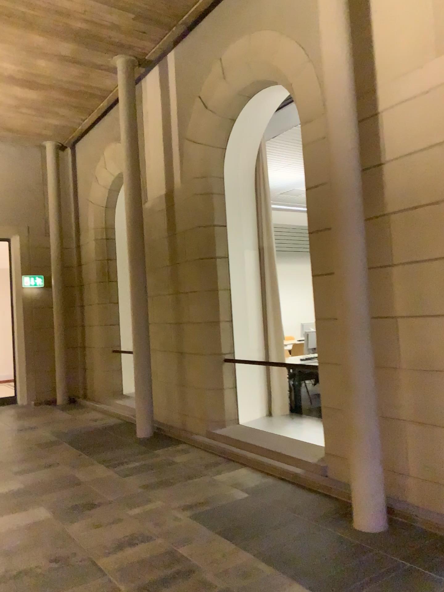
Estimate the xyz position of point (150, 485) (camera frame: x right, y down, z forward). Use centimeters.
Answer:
(-61, 168, 423)

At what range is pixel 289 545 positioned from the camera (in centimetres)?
303

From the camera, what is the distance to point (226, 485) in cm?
412

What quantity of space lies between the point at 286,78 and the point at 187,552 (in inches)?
161

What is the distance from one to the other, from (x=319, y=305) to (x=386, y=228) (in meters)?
0.89

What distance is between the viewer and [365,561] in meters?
2.81

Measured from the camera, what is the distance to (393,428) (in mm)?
3725

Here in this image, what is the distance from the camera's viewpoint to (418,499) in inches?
140

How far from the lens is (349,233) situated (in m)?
3.26

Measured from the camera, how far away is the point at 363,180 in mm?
3830

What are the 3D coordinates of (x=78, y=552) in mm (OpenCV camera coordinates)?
(-899, 1661, 3109)

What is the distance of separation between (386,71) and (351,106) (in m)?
0.66

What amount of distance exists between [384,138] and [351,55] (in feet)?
2.20

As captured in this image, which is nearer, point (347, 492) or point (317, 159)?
point (347, 492)

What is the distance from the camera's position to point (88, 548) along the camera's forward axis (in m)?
3.16

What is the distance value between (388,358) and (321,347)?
66 centimetres

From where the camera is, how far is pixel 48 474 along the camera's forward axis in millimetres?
4660

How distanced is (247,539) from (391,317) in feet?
6.09

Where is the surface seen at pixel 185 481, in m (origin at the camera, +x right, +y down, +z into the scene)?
(-0.31, 1.67, 4.30)
